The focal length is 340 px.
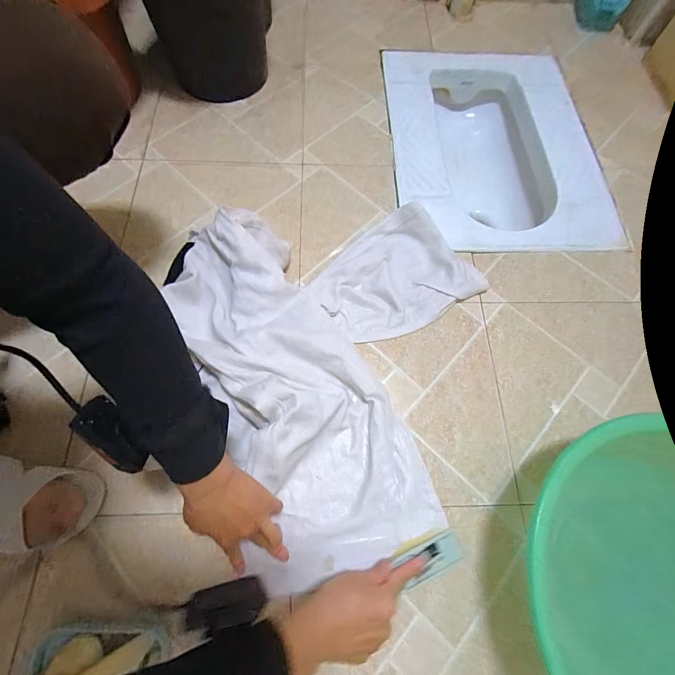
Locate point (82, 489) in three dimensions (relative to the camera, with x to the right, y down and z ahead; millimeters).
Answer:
(-316, 189, 417)

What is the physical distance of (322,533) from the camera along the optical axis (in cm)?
42.1

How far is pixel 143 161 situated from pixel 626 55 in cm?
111.3

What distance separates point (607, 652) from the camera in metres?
0.368

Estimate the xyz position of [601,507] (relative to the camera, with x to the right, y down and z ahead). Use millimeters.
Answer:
(338, 218, 431)

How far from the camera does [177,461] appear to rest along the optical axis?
29.3 centimetres

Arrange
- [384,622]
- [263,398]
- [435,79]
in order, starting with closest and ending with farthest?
[384,622]
[263,398]
[435,79]

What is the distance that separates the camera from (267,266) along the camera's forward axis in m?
0.493

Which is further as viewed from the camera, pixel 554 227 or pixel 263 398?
pixel 554 227

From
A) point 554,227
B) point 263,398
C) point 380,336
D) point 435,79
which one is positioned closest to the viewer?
point 263,398

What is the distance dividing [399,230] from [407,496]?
16.47 inches

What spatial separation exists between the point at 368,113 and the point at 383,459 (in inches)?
26.72

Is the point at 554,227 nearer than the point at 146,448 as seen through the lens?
No

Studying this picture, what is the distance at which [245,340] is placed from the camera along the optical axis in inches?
18.23

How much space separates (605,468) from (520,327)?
22.0 centimetres

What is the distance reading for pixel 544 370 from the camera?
0.513m

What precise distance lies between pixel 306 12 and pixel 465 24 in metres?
0.401

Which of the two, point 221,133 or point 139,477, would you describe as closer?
point 139,477

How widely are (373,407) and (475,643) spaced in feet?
0.946

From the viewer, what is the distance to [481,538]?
42.4 centimetres

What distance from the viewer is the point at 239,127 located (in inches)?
26.69

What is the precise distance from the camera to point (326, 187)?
633 millimetres

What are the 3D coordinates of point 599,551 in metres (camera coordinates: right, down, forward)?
(0.324, 0.264, 0.415)
